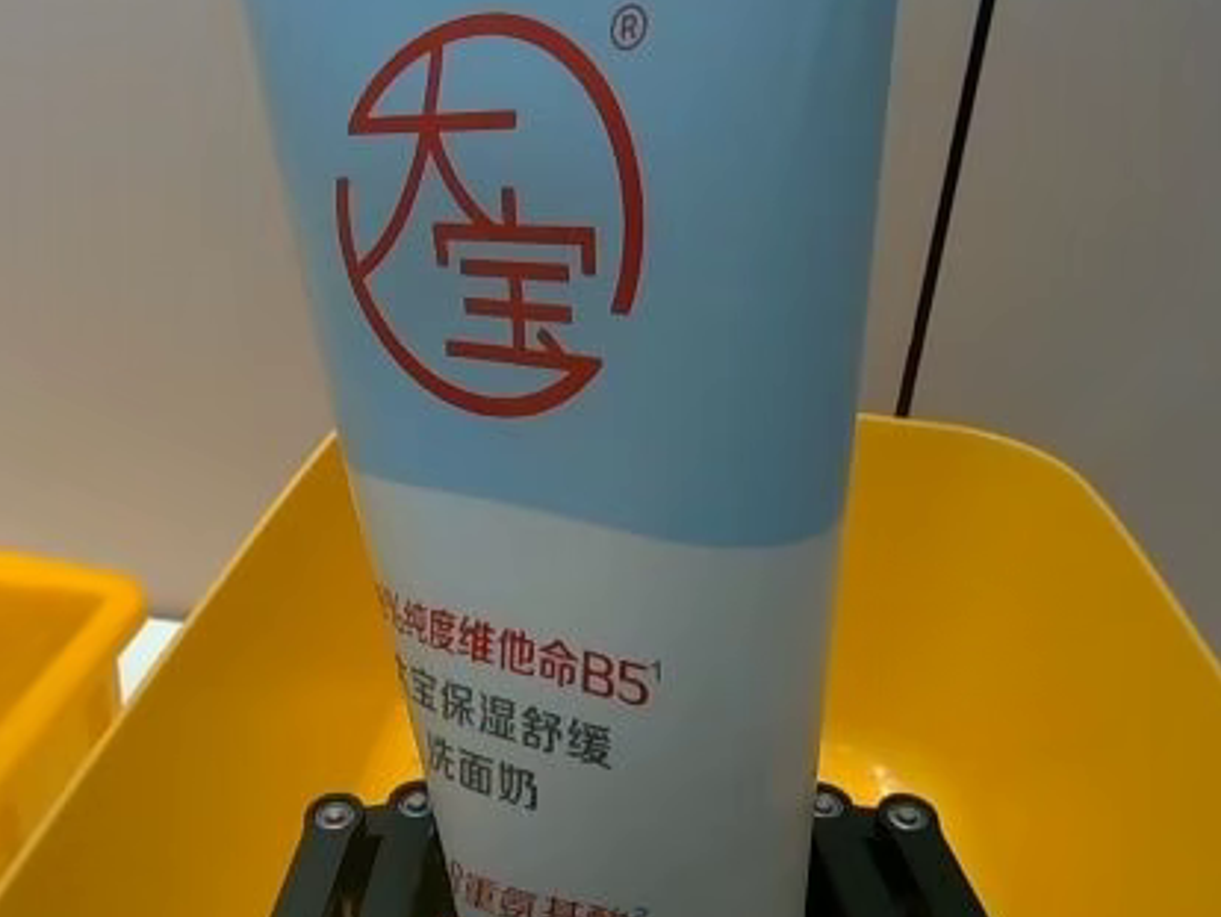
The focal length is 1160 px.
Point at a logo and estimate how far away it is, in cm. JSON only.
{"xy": [494, 293], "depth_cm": 10.3}
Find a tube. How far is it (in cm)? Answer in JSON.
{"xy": [573, 16], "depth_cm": 9.2}
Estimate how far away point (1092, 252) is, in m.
0.339
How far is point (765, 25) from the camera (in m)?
0.089
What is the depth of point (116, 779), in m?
0.197
